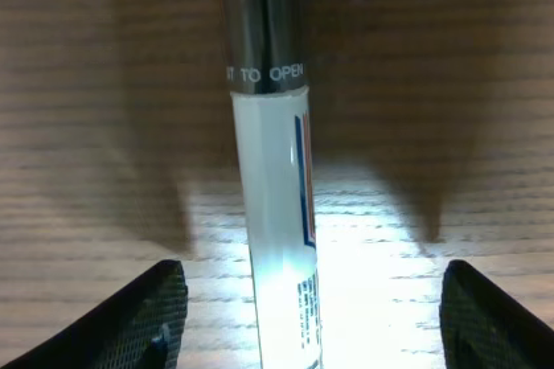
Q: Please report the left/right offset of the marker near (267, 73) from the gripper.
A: 6 mm to the left.
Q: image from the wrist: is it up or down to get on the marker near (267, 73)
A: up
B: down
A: A
